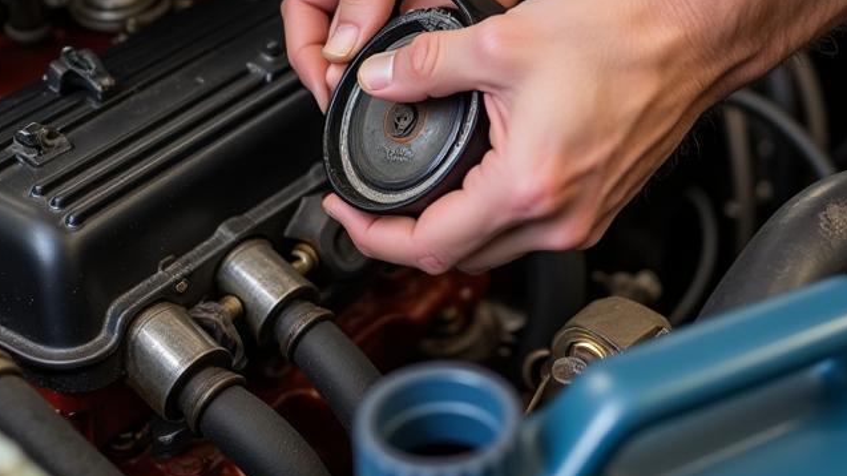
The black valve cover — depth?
The black valve cover appears at a camera distance of 0.957 m.
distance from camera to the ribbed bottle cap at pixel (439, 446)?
From the viewpoint of this photo, the ribbed bottle cap at pixel (439, 446) is 0.763 m away.
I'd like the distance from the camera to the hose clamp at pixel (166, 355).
The z-distance from the camera to the hose clamp at pixel (166, 355) is 0.933 m.
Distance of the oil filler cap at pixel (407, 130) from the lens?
Looking through the camera, the oil filler cap at pixel (407, 130) is about 0.975 m away.
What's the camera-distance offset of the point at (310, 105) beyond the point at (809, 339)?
The extra depth of the point at (310, 105) over the point at (809, 339) is 0.264 m.
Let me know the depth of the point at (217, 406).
From the look of it, the point at (217, 406) is 0.923 m from the camera.
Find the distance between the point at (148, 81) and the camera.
The point at (148, 81) appears at a camera distance of 1.023 m.
